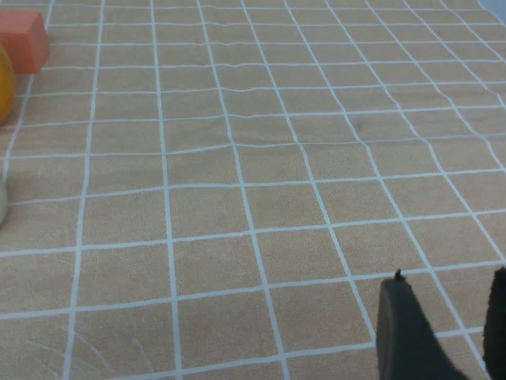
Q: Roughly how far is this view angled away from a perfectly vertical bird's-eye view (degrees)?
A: 47
